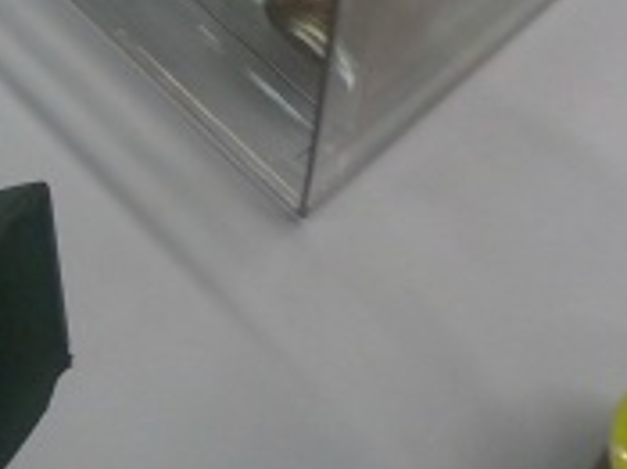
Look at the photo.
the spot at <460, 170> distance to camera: 21.9 cm
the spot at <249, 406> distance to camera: 18.8 cm
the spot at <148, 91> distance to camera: 22.2 cm
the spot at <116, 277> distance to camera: 19.9 cm
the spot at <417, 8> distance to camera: 16.8 cm
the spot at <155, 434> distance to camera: 18.4 cm
